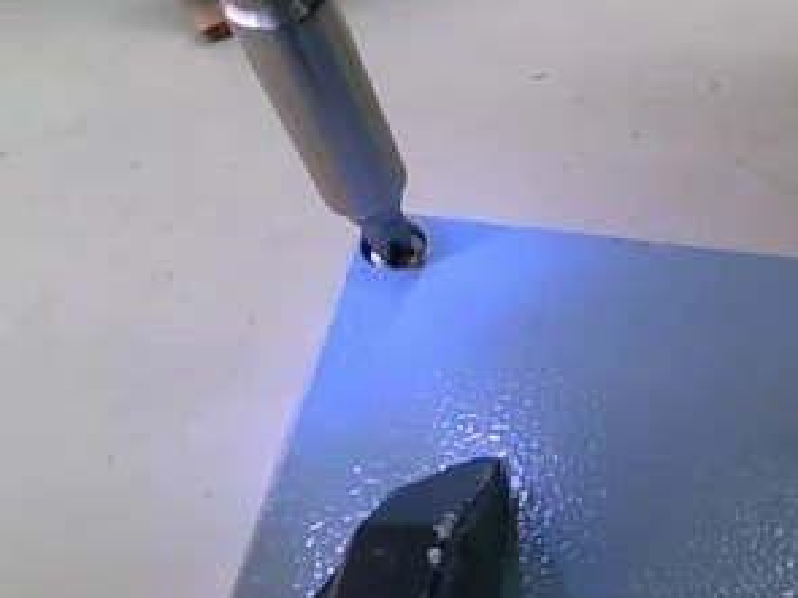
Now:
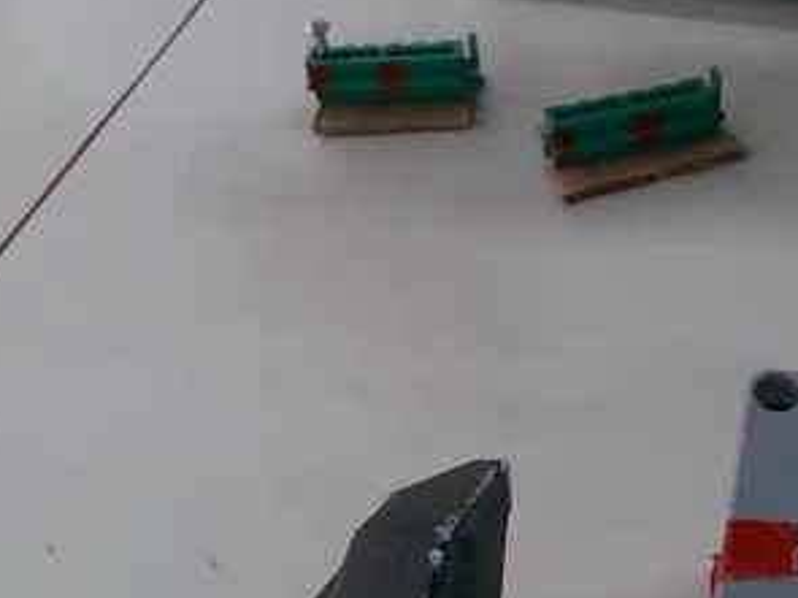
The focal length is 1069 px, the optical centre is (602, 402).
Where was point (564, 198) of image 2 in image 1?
[204, 34]
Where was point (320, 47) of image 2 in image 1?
out of view
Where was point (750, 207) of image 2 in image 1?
[439, 26]
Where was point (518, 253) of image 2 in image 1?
[154, 114]
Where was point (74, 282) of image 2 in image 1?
out of view
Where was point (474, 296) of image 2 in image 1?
[102, 175]
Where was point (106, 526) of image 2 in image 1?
out of view
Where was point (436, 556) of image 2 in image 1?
on the gripper
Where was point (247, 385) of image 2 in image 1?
out of view
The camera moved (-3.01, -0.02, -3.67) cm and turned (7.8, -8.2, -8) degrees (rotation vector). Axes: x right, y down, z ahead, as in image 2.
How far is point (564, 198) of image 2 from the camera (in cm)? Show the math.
Match in image 1: (204, 34)
Lens distortion: small
With the camera's turn undone = (204, 34) rotated by (-7.8, 8.2, 8) degrees = (422, 164)
Shift in x = 422 - 564 = -142 px
Pixels from centre = 422 - 602 = -180 px
Depth = (focal length × move right - pixels from centre × move ahead) / shift = (1069 × (-3.01) - (-180) × (-3.67)) / (-142) = (-3217.69 - 660.6) / (-142) = -3878.29 / (-142) = 27.3 cm
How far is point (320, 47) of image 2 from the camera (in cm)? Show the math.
Match in image 1: out of view, so can't triangulate
Depth ≈ 28.7 cm
